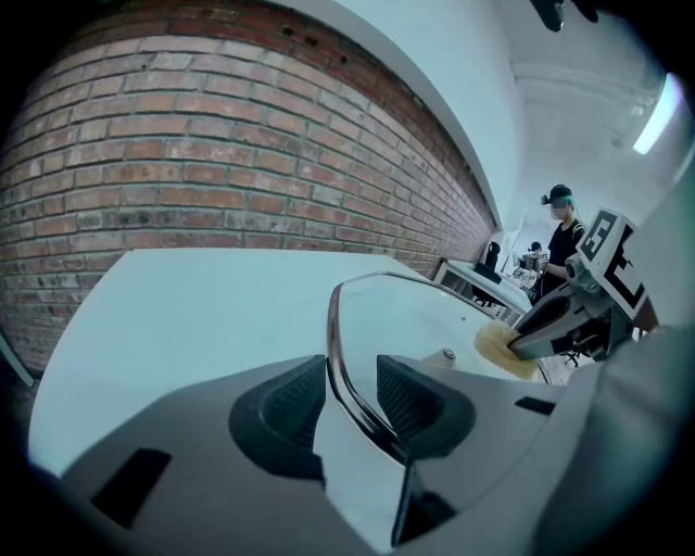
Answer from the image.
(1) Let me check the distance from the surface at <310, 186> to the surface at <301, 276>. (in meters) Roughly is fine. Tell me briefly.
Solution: 0.31m or so.
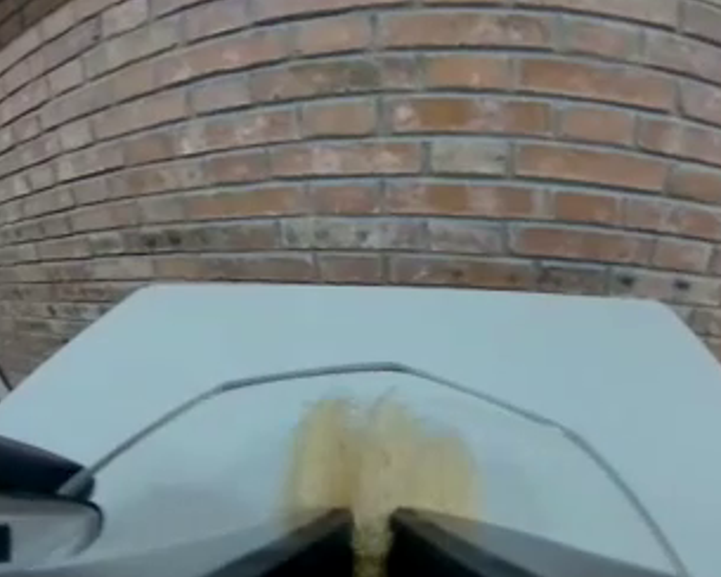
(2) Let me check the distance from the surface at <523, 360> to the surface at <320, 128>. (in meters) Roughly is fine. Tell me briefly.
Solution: 0.42m or so.
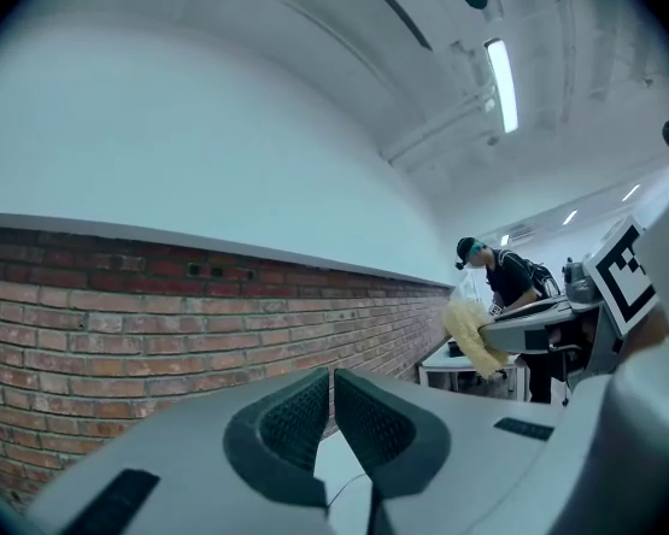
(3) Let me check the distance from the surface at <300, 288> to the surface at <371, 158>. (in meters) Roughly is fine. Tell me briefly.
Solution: 1.42m or so.
